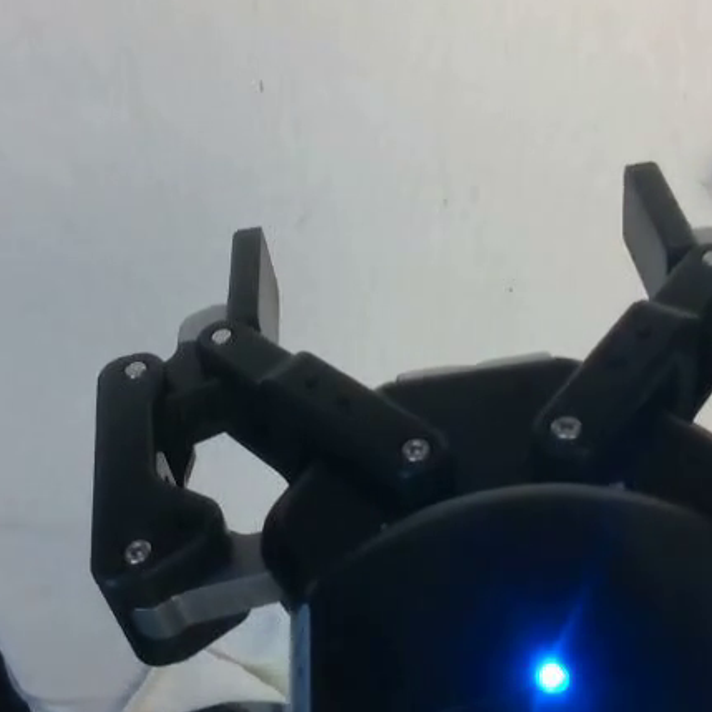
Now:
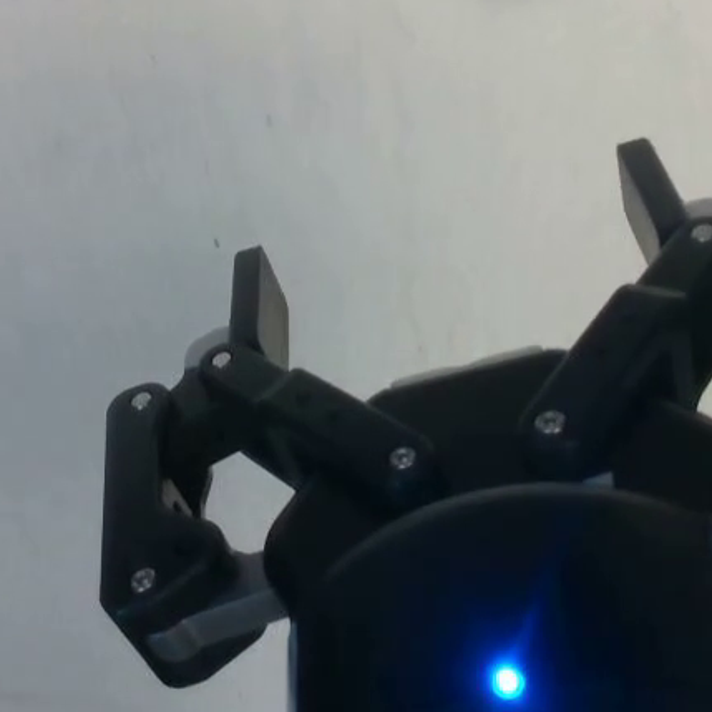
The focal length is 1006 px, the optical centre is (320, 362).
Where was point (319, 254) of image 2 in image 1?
[359, 104]
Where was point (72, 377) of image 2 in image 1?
[117, 217]
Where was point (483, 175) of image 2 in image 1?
[521, 29]
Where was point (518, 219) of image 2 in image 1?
[550, 76]
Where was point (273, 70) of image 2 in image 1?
out of view
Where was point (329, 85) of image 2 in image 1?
out of view
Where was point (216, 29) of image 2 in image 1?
out of view
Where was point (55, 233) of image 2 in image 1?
[109, 71]
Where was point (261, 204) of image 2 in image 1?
[307, 51]
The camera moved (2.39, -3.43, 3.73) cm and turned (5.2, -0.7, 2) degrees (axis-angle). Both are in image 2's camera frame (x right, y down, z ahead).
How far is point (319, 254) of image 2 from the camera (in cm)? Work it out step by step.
Match in image 1: (359, 104)
Lens distortion: small
With the camera's turn undone = (359, 104) rotated by (-5.2, 0.7, -2) degrees = (363, 198)
Disparity in y = 198 − 254 = -56 px
Pixels from centre = 198 − 362 = -164 px
Depth = (focal length × move down − pixels from centre × move ahead) ÷ disparity = (1006 × (-3.43) − (-164) × 3.73) ÷ (-56) = (-3450.58 − (-611.72)) ÷ (-56) = -2838.86 ÷ (-56) = 50.7 cm
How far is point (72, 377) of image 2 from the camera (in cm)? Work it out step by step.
Match in image 1: (117, 217)
Lens distortion: small
With the camera's turn undone = (117, 217) rotated by (-5.2, 0.7, -2) degrees = (128, 316)
Disparity in y = 316 − 377 = -61 px
Pixels from centre = 316 − 362 = -46 px
Depth = (focal length × move down − pixels from centre × move ahead) ÷ disparity = (1006 × (-3.43) − (-46) × 3.73) ÷ (-61) = (-3450.58 − (-171.58)) ÷ (-61) = -3279 ÷ (-61) = 53.8 cm
